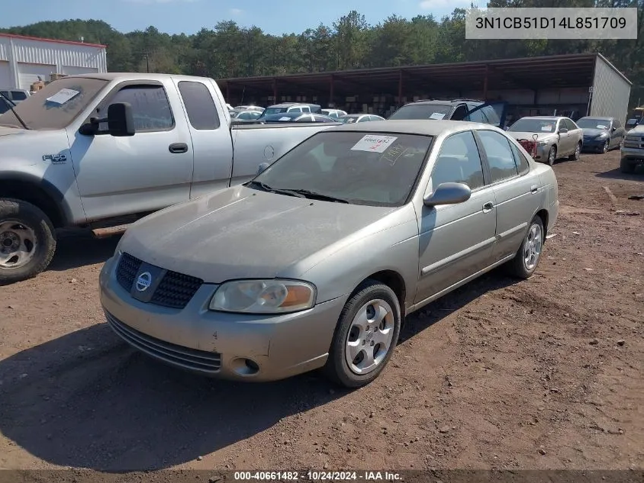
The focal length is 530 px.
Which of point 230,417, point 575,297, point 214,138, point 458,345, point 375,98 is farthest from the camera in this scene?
point 375,98

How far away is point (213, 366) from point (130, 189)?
11.1 feet

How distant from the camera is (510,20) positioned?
43949 mm

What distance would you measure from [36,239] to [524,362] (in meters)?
4.60

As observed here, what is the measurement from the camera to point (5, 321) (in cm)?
433

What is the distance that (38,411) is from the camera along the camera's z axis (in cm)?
316

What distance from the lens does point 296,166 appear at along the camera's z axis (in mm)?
4512

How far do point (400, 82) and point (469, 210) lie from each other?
3106 centimetres

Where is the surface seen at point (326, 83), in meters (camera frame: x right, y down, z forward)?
(0.31, -11.55, 38.81)

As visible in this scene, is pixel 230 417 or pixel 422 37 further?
pixel 422 37

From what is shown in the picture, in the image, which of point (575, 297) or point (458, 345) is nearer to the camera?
point (458, 345)

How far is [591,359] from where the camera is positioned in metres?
3.91

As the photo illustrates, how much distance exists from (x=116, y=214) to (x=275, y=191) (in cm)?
234

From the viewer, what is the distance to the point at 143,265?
3243 mm

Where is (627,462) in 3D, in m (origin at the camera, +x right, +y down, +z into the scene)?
(1.62, 1.17, 2.81)

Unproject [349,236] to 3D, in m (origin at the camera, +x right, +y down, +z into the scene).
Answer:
(0.17, -0.03, 3.25)

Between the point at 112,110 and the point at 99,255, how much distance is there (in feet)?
5.89

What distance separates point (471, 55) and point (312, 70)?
23237 mm

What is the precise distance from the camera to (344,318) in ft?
10.3

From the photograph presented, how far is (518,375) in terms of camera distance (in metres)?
3.67

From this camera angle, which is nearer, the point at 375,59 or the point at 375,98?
the point at 375,98

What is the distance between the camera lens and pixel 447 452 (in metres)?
2.86

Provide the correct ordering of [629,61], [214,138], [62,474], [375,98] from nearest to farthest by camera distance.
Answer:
[62,474] < [214,138] < [375,98] < [629,61]
